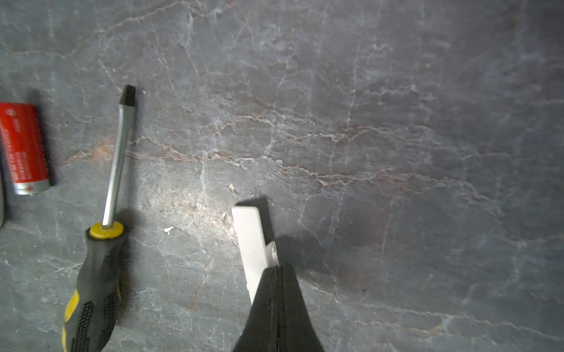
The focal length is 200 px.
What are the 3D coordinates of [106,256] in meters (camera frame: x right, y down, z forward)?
(-0.094, 0.044, 0.108)

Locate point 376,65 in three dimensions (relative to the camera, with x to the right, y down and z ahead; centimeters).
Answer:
(4.0, -4.0, 8.0)

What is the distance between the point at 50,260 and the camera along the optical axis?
13.7 centimetres

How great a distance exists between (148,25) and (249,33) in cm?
5.1

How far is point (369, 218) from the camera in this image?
0.303 ft

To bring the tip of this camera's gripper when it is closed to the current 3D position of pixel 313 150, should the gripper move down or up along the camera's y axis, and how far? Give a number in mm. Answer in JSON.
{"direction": "up", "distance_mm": 59}

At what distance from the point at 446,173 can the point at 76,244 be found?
0.213 metres

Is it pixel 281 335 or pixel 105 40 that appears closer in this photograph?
pixel 281 335

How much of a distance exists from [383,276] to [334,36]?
10.5 cm

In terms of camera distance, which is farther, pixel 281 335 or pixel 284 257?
pixel 284 257

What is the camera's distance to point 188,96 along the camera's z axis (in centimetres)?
9.7

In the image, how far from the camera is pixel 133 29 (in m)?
0.095

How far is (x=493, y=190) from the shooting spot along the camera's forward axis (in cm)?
8.1

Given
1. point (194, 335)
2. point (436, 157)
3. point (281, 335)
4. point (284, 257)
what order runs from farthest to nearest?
1. point (194, 335)
2. point (284, 257)
3. point (436, 157)
4. point (281, 335)

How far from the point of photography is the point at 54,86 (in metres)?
0.110

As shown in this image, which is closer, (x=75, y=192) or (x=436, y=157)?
(x=436, y=157)

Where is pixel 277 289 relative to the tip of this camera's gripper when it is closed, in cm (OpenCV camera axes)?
(-0.1, -0.6, -1.6)

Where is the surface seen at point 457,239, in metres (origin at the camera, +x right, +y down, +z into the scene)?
(0.080, 0.029, 0.087)

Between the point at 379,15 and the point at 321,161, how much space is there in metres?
0.058

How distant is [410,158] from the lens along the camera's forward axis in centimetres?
8.4

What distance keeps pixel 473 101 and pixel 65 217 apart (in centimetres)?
22.5

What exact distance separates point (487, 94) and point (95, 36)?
17.8 cm

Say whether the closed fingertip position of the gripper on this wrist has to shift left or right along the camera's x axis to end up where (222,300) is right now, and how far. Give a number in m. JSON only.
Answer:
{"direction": "left", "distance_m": 0.033}

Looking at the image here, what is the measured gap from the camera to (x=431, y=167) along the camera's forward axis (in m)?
0.084

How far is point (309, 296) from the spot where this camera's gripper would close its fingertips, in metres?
0.023

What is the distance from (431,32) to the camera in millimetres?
75

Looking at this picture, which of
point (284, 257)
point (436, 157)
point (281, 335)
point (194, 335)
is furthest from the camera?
point (194, 335)
